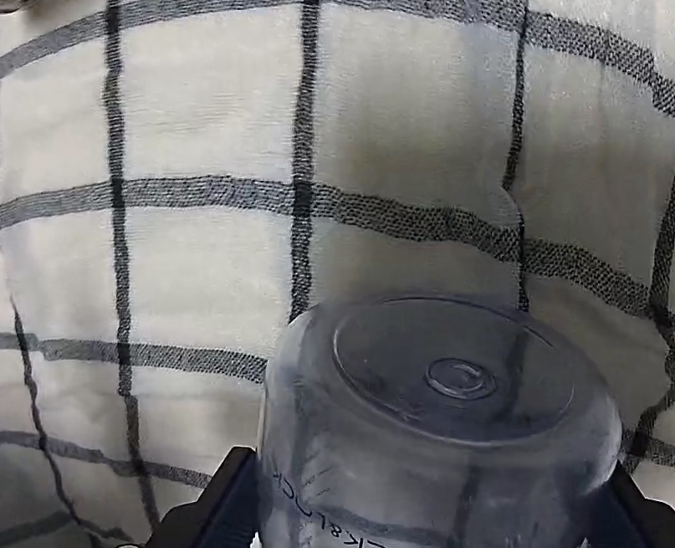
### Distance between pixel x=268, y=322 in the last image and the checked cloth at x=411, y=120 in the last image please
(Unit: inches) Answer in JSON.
{"estimate_in": 2.4}

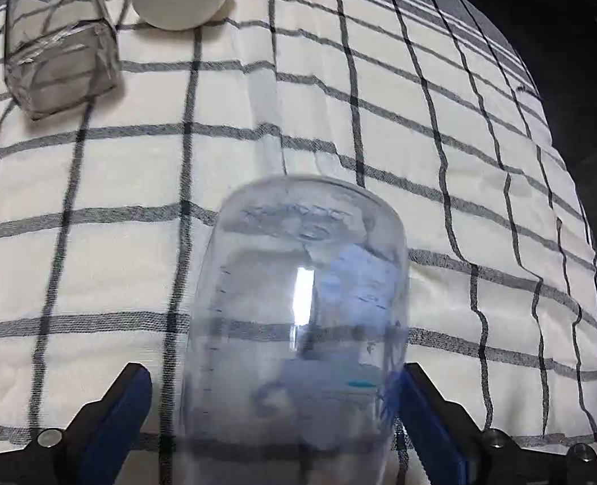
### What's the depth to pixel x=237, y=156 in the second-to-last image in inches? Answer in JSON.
{"estimate_in": 4.7}

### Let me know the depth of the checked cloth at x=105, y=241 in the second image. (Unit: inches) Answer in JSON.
{"estimate_in": 5.7}

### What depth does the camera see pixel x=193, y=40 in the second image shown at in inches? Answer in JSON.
{"estimate_in": 8.1}

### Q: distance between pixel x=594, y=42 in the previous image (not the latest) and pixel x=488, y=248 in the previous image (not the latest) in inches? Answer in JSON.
{"estimate_in": 2.0}

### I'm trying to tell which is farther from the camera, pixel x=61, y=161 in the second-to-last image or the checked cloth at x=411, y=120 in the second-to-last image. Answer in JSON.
{"estimate": "pixel x=61, y=161 in the second-to-last image"}

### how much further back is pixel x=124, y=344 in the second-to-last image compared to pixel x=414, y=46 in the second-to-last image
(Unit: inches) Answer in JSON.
{"estimate_in": 1.9}

